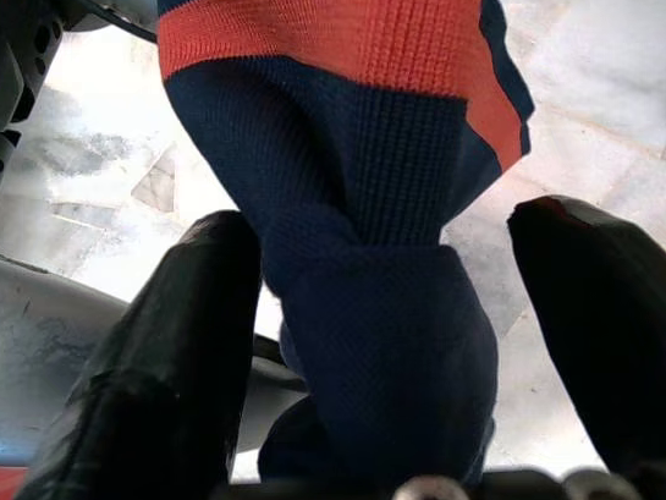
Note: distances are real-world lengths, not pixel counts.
How far is it from pixel (416, 114) over to pixel (97, 190)? Answer in a sentence. -> It comes to 105.0 centimeters.
Give me the direct distance from pixel (589, 7) to pixel (556, 137). Answer in a sentence. -> They're about 27.5 centimeters apart.
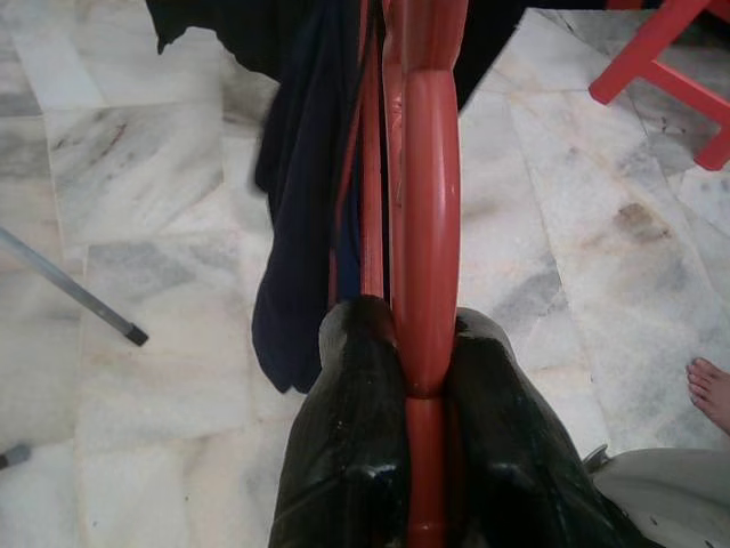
How far is it from pixel (50, 90) over to pixel (7, 138)? Answer in a sentence. -> It comes to 13.3 centimeters.
Give me the direct distance from pixel (605, 97) to pixel (105, 308). Answer in a sentence. -> They're about 113.4 centimeters apart.
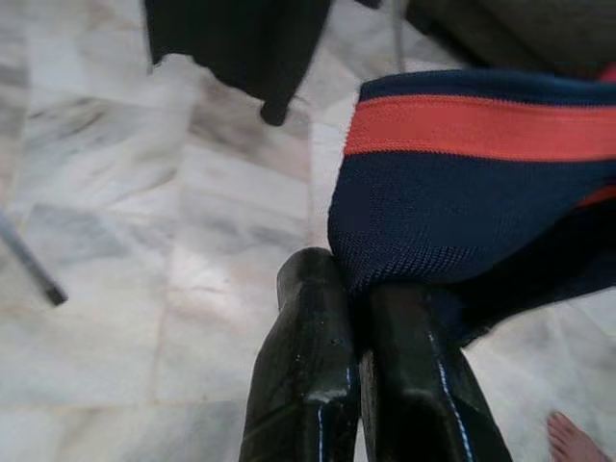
How far is it from pixel (282, 112) over to pixel (201, 378)? Answer in a sentence. -> It comes to 57.1 centimeters.
Give me the direct distance from pixel (574, 430) to pixel (428, 156). Answer in a sentence. -> They're about 97.2 centimeters apart.
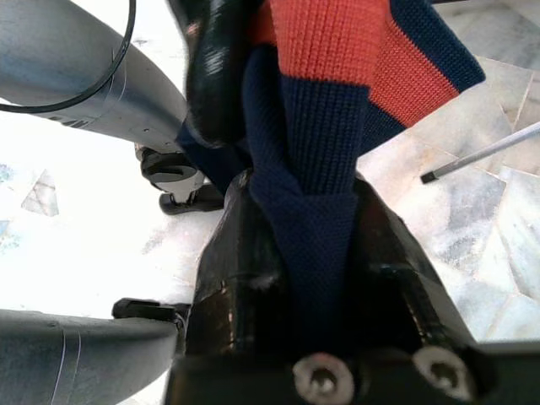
How far is it from pixel (136, 200) over to pixel (71, 340)? Answer in a sentence. -> It comes to 55.9 centimeters.
Give me the direct distance from pixel (473, 114) to pixel (511, 26). Answer in a sentence. -> They're about 31.4 centimeters apart.
